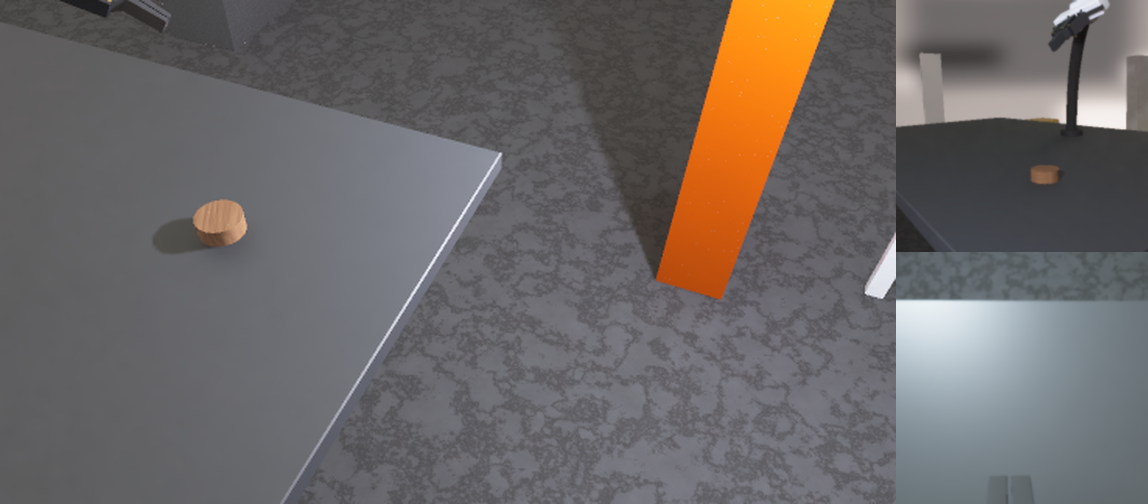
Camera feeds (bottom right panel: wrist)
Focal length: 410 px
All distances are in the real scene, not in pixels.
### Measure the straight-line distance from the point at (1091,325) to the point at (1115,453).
around 14 cm

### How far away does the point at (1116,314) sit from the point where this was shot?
around 44 cm

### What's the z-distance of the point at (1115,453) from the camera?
around 37 cm

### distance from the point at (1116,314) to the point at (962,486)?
around 24 cm

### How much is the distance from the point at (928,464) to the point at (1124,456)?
around 19 cm

